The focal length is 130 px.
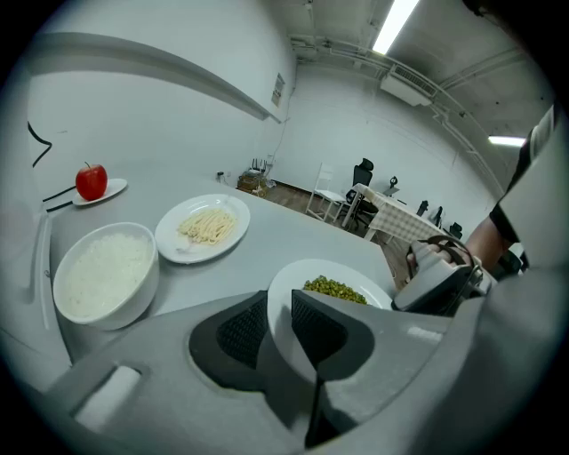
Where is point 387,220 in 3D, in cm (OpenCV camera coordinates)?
(97.0, -4.5, 103.1)

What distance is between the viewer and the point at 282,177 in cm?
314.5

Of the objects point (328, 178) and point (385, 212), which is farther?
point (328, 178)

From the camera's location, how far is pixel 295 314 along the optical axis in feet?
0.317

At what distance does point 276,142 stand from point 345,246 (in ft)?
10.332

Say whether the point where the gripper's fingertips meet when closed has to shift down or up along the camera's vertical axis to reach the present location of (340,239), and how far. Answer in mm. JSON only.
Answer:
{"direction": "up", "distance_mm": 26}

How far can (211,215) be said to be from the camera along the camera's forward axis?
7.71 inches

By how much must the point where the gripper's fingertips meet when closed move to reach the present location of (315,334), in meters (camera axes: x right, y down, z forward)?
(0.015, 0.019, -0.037)

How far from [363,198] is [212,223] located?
89.91 inches

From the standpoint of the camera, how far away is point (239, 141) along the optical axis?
5.765ft

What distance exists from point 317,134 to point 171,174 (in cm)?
308.9

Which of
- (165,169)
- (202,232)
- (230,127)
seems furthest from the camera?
(230,127)

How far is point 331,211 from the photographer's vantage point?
8.253 feet

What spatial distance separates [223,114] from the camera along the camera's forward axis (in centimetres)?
123.8

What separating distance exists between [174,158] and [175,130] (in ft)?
0.852

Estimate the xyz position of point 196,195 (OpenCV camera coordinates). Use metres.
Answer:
(-0.182, -0.067, 0.262)

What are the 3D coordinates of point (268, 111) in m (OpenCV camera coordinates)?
(-0.204, -1.926, 1.851)

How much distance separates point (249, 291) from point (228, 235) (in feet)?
0.263

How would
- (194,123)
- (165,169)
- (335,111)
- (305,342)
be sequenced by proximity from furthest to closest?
(335,111) → (194,123) → (165,169) → (305,342)

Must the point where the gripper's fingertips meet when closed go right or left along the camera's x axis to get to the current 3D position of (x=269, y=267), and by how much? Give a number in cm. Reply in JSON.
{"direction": "left", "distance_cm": 2.1}

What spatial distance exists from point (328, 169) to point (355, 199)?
24.87 inches

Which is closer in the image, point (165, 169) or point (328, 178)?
point (165, 169)

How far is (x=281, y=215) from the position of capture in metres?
0.274

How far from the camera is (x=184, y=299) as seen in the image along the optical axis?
9.7cm

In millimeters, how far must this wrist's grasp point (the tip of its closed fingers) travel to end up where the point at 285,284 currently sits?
27

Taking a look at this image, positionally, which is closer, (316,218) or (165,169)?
(165,169)

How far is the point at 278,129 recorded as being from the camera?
8.455ft
